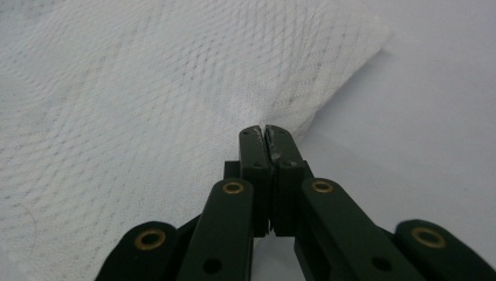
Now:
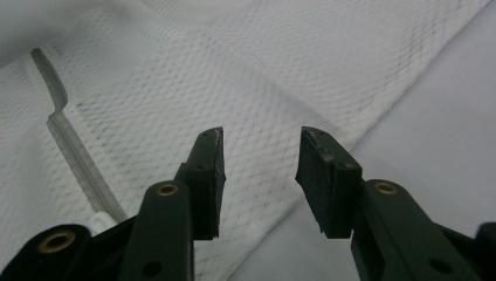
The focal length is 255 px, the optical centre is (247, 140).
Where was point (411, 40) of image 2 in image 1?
hidden
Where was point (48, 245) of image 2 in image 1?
on the gripper
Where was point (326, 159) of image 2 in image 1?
on the gripper
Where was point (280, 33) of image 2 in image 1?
[99, 147]
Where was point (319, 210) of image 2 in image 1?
on the gripper
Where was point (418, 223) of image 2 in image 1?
on the gripper
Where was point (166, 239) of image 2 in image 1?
on the gripper
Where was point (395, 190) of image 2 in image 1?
on the gripper
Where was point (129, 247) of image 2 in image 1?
on the gripper
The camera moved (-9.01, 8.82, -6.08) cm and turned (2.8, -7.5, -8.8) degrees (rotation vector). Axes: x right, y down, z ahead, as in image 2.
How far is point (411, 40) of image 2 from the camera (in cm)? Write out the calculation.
Same point in image 1: hidden, so can't triangulate
Estimated depth ≈ 18.0 cm
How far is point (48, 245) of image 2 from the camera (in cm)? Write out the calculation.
Same point in image 1: it moves with the camera, so can't triangulate
Estimated depth ≈ 5.6 cm
